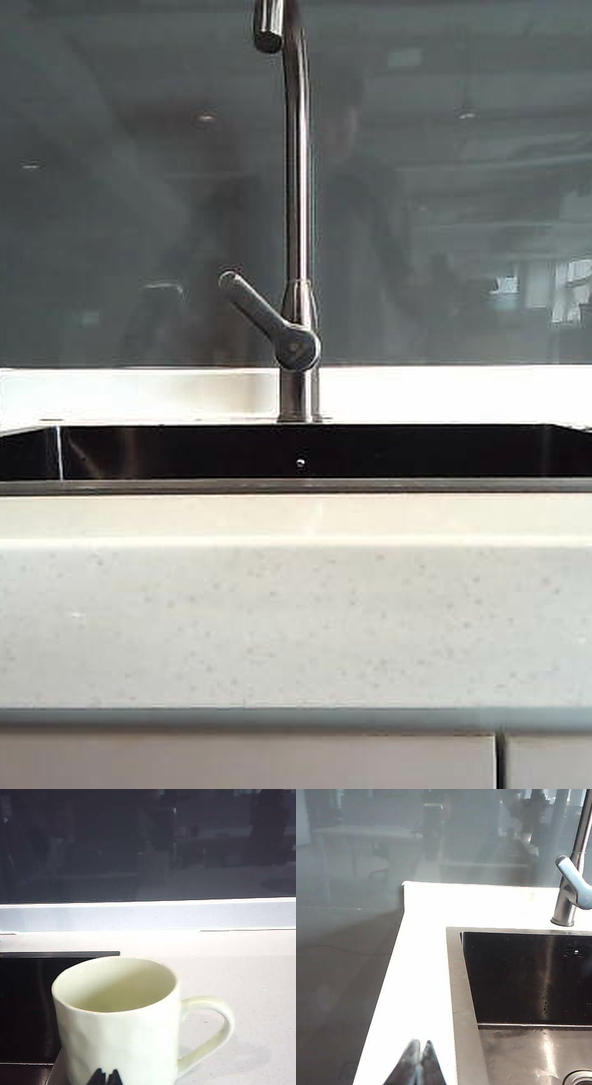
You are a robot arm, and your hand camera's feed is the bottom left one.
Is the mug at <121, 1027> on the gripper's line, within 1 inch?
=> No
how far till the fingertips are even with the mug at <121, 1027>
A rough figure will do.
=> 3 inches
